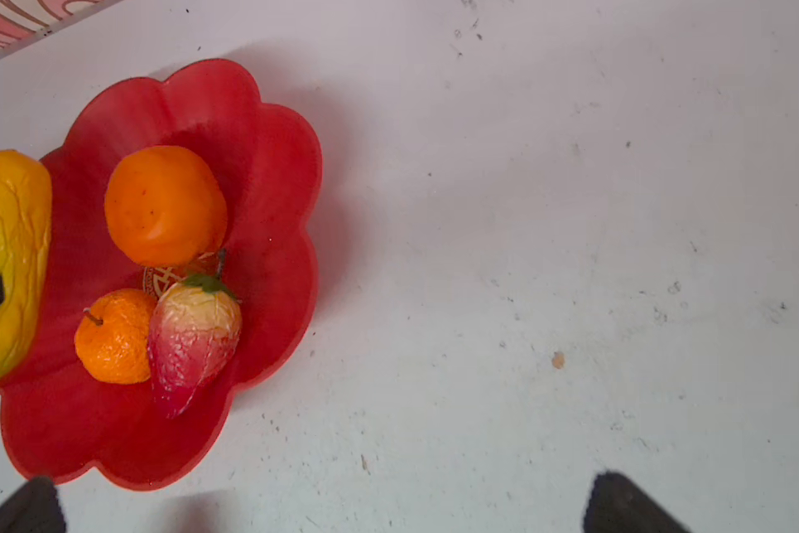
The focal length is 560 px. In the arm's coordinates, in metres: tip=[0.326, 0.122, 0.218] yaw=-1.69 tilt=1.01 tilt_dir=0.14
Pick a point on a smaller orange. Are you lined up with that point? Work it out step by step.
Smaller orange: at (113, 332)
Spot straight below the gripper: (484, 503)
Error right in the image: about -0.201 m
Error up in the image: about 0.088 m
Image right, in the arm's axes = (cos(yaw), sin(yaw)) = (cos(-1.69), sin(-1.69)) = (-0.119, -0.993)
Image up, in the arm's axes = (-sin(yaw), cos(yaw)) = (0.993, -0.119)
Move = error right * image right + error up * image up = -0.201 * (-0.119, -0.993) + 0.088 * (0.993, -0.119) = (0.111, 0.189) m
Goal = tip + move = (0.326, 0.122) + (0.111, 0.189) = (0.437, 0.311) m
Length of the move = sqrt(0.111^2 + 0.189^2) = 0.219 m
Lined up (within 0.02 m)? 0.219 >= 0.02, so no
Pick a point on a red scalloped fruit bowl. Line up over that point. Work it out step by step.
Red scalloped fruit bowl: at (74, 423)
Spot straight below the gripper: (484, 503)
Error right in the image: about -0.233 m
Error up in the image: about 0.044 m
Image right, in the arm's axes = (cos(yaw), sin(yaw)) = (cos(-1.69), sin(-1.69)) = (-0.119, -0.993)
Image up, in the arm's axes = (-sin(yaw), cos(yaw)) = (0.993, -0.119)
Move = error right * image right + error up * image up = -0.233 * (-0.119, -0.993) + 0.044 * (0.993, -0.119) = (0.071, 0.226) m
Goal = tip + move = (0.326, 0.122) + (0.071, 0.226) = (0.397, 0.348) m
Length of the move = sqrt(0.071^2 + 0.226^2) = 0.237 m
Already lined up (within 0.02 m)? 0.237 >= 0.02, so no
